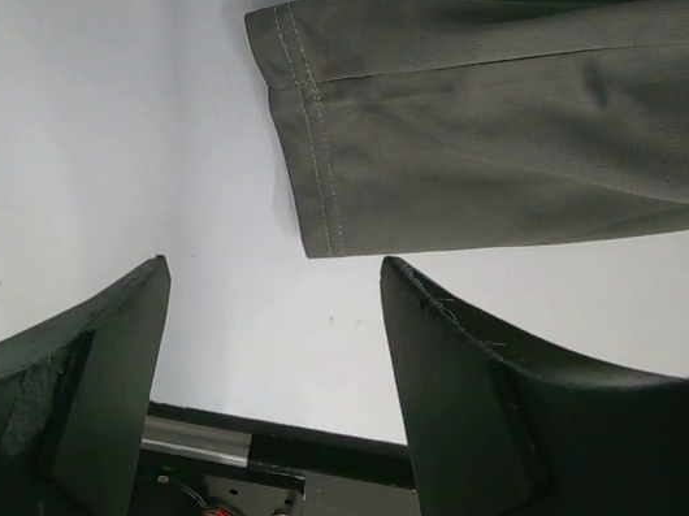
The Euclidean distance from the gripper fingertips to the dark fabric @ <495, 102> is 12.8 cm.
